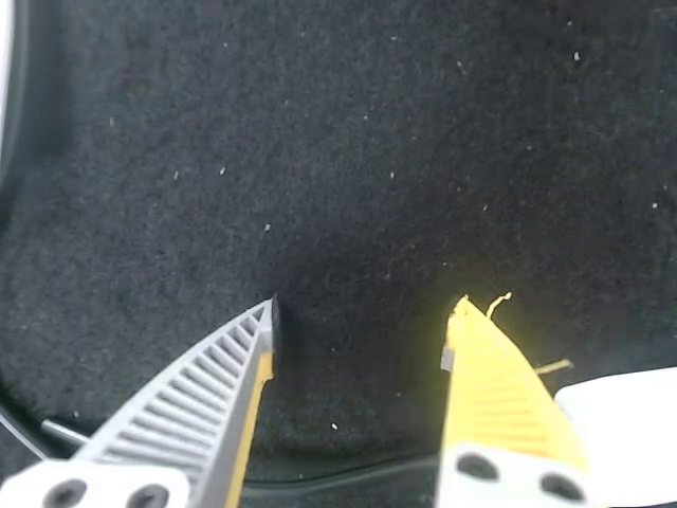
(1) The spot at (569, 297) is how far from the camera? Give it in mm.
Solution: 132 mm
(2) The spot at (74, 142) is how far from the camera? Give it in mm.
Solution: 111 mm
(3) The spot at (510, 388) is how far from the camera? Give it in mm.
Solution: 93 mm
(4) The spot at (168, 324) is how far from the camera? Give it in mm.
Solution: 120 mm
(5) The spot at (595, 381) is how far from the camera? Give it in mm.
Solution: 135 mm
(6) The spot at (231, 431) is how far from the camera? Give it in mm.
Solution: 87 mm
